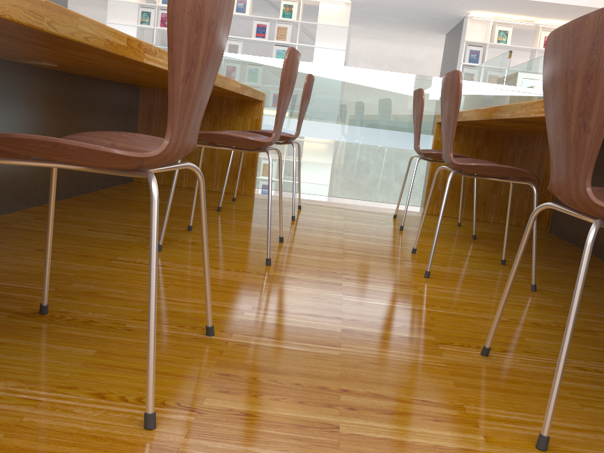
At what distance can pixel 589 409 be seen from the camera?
115cm

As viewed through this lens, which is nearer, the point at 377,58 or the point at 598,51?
the point at 598,51

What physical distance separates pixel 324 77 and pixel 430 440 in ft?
9.84

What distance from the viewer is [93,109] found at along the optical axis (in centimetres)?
300

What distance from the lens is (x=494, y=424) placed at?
3.43 ft

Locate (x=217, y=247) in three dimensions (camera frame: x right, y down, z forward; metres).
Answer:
(-0.30, 0.07, 2.18)

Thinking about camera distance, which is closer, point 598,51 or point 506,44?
point 598,51

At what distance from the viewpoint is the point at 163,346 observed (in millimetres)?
1220

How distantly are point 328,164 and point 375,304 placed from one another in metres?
2.19

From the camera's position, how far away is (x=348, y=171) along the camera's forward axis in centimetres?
379

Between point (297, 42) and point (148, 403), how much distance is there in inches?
355

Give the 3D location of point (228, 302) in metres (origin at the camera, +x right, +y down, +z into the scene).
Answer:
(-0.18, 0.19, 1.56)

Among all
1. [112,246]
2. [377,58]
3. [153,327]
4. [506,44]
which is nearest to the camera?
[153,327]

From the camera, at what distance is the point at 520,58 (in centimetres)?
1306

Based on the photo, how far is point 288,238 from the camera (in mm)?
2485

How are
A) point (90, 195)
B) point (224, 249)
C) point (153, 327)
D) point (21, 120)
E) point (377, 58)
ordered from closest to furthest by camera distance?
point (153, 327) < point (224, 249) < point (21, 120) < point (90, 195) < point (377, 58)

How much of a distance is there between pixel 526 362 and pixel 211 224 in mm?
1558

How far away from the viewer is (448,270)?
2.23 meters

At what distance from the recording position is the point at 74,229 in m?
2.19

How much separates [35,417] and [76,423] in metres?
0.06

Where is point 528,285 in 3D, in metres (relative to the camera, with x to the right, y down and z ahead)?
(0.79, 0.21, 2.14)

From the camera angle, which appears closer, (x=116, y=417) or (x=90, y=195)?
(x=116, y=417)

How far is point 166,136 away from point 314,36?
1102 centimetres
